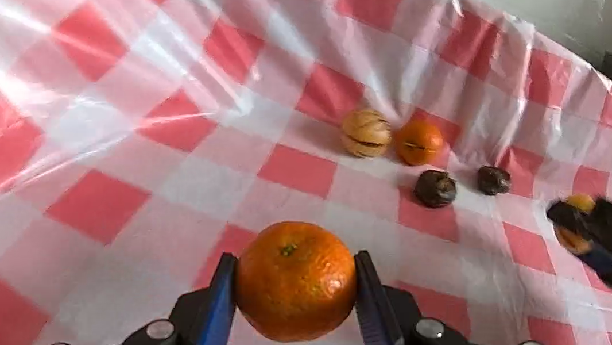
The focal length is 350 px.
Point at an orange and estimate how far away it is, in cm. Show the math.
Location: (297, 273)
Edge pixels: (235, 281), (355, 281)
Size in the image = 355 - 235 = 120 px
Real size ~ 3.7 cm
Distance from the camera = focal length * real size / size in the image = 350 * 3.7 / 120 = 10.8 cm
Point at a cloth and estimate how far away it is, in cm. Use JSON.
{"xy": [70, 117], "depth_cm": 21.8}
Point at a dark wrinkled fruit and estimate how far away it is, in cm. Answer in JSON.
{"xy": [437, 190], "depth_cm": 28.5}
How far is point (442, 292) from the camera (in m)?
0.213
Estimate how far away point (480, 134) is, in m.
0.332
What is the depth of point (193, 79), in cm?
29.9
